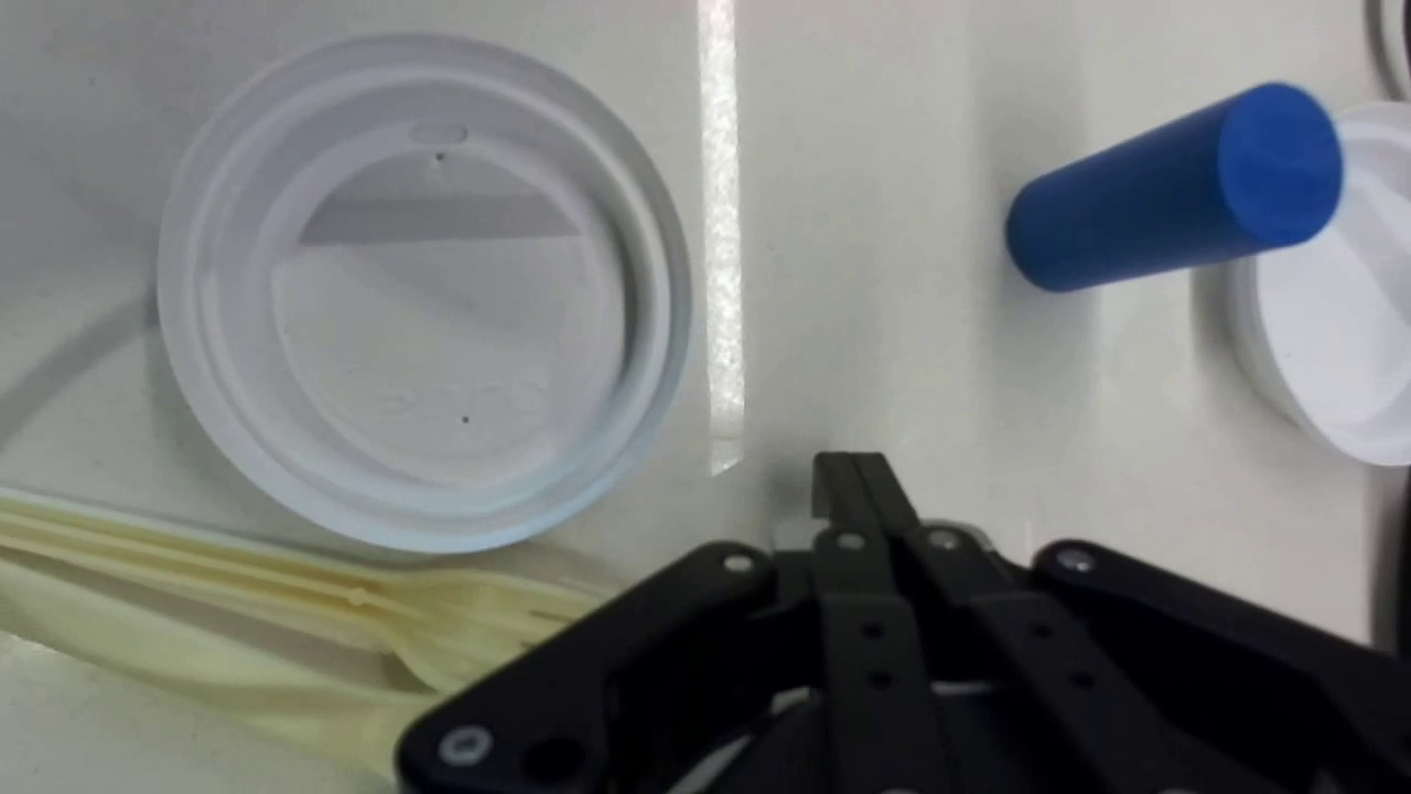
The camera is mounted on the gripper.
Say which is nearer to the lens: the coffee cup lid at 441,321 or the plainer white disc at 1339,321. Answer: coffee cup lid
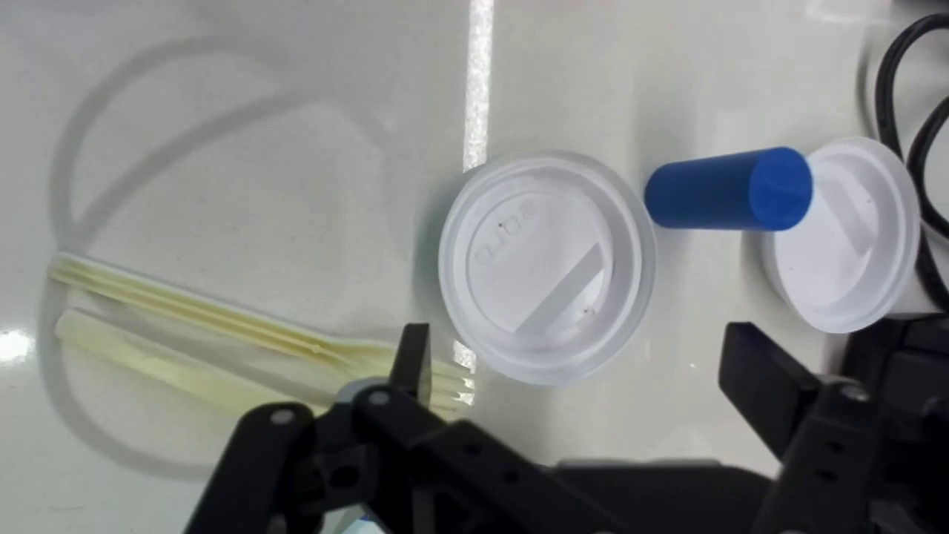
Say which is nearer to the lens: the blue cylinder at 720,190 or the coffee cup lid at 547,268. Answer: blue cylinder
